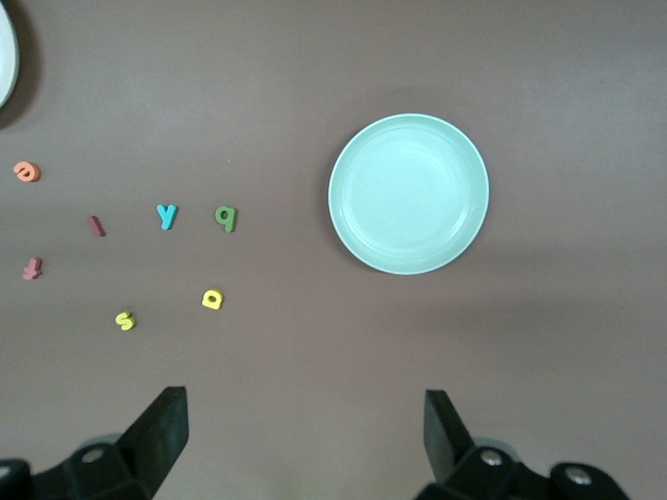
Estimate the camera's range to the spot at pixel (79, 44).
0.493 m
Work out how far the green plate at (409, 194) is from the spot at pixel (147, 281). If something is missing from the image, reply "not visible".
0.376 m
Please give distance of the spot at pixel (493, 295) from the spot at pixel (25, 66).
0.672 m
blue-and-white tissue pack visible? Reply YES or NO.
NO
